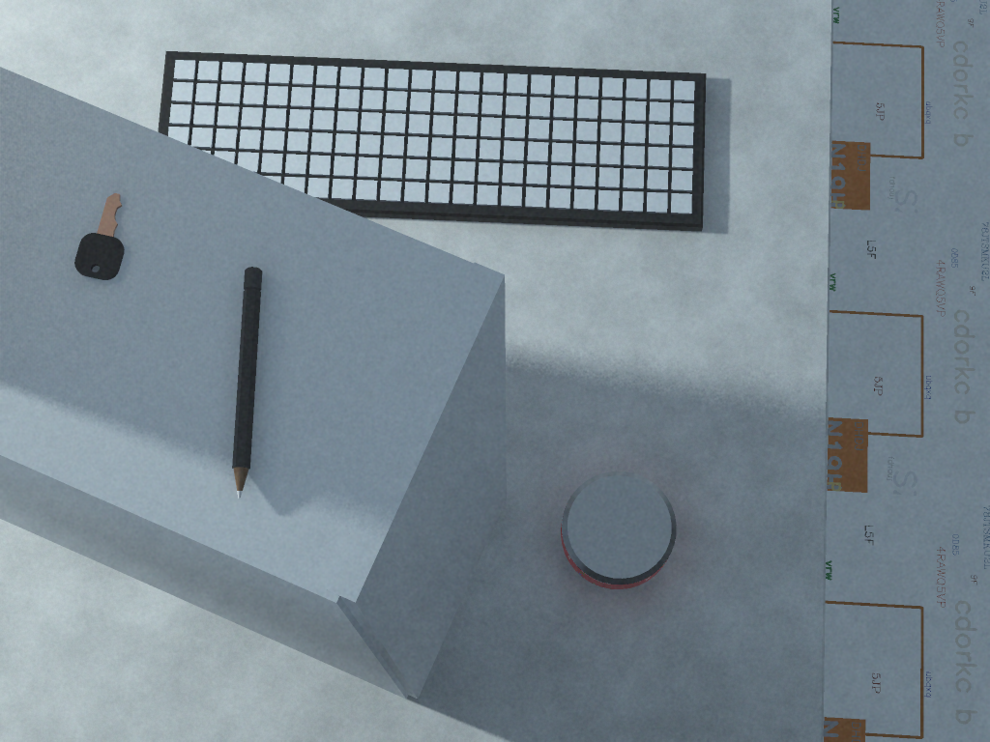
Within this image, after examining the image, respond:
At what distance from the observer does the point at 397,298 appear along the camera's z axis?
84.3cm

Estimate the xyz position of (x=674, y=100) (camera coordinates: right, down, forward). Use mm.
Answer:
(143, -215, 1462)

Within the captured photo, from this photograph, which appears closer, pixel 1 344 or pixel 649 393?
pixel 1 344

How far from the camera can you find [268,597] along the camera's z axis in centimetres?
96.1

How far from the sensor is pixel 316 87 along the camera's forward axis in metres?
1.47

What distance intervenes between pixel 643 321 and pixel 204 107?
1.270 ft

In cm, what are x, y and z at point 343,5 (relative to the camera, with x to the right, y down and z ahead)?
(-12.3, -29.9, 150.0)

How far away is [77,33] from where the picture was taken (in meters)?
1.50

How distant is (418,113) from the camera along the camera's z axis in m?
1.46

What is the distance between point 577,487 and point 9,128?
2.105 ft

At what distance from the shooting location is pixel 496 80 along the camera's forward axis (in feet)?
4.80

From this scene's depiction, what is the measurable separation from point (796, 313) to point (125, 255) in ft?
2.33

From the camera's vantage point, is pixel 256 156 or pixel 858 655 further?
pixel 858 655

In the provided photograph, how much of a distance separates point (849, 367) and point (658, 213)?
0.69m

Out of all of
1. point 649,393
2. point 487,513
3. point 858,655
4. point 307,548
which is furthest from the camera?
point 858,655

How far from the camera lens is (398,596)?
0.96m

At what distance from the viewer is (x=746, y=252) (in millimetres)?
1445
